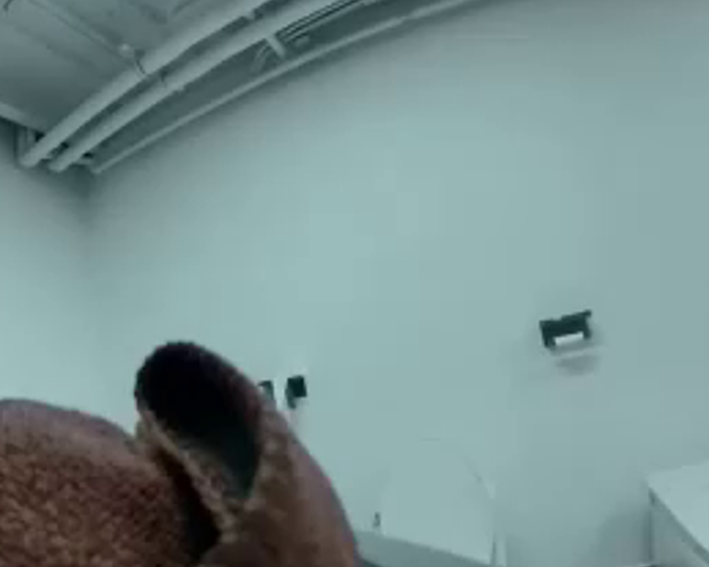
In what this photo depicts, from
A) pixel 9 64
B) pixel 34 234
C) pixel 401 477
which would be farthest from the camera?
pixel 34 234

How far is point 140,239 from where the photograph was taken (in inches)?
82.13

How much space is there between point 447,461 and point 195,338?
1.299 metres

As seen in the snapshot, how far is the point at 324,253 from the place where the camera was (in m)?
1.808

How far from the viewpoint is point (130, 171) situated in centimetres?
217.0

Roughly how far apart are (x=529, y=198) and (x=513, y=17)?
83.0cm

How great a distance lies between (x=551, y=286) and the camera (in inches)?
62.12

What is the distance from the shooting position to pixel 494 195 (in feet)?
5.450

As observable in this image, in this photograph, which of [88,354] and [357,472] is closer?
[357,472]

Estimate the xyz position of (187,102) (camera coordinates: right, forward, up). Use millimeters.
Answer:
(-855, 2027, 1005)

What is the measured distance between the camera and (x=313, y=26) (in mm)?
1814

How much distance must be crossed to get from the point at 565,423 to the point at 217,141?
201.6cm

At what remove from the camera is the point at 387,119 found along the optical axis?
180.0cm

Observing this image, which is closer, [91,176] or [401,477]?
[401,477]

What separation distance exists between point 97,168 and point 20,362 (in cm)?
127.3

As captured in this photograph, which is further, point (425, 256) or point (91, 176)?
point (91, 176)

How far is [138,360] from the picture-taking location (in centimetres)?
200.3

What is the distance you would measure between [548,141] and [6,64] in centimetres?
250.9

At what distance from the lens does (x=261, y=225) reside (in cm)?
190.0

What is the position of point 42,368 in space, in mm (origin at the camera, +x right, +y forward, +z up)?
(-1532, 1629, -413)

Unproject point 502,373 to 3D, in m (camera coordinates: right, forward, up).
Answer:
(0.572, 1.585, -0.334)

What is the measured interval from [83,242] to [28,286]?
532mm

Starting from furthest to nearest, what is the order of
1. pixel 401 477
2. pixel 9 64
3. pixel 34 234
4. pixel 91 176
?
pixel 91 176
pixel 34 234
pixel 9 64
pixel 401 477
